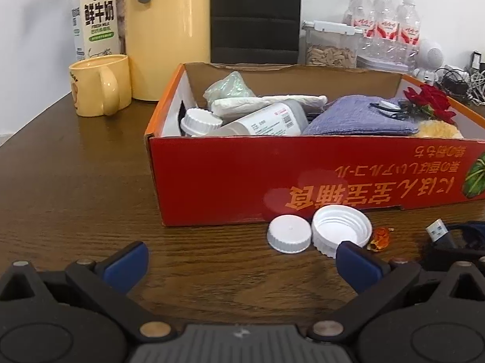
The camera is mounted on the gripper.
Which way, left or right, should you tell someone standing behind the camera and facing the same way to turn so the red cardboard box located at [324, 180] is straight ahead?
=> Right.
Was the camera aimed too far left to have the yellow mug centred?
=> No.
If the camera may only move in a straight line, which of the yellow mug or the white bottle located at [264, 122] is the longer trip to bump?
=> The yellow mug.
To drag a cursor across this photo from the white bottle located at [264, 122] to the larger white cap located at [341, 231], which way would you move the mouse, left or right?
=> Right.
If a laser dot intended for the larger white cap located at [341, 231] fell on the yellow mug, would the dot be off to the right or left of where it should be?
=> Left.
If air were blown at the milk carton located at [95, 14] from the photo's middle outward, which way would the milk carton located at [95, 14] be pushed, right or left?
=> Left.
